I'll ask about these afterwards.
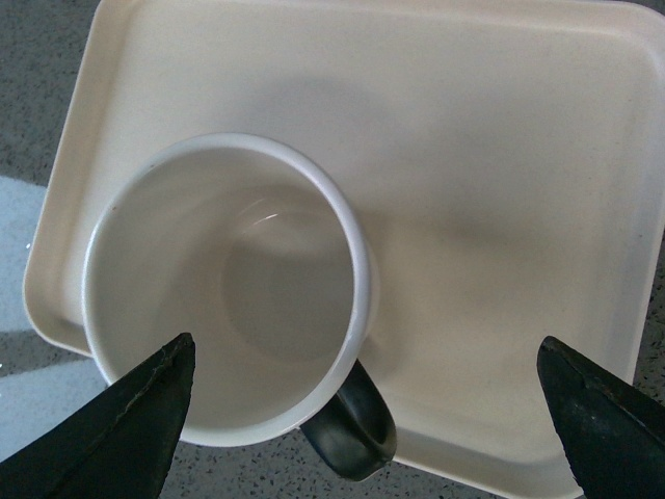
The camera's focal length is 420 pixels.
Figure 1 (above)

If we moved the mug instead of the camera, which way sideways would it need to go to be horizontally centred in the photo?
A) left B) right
B
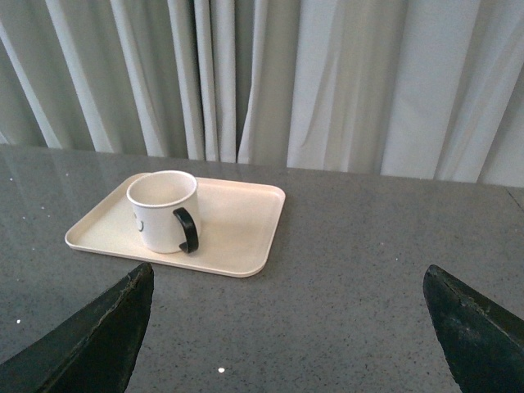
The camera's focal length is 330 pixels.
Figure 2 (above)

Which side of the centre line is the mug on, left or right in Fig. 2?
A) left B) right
A
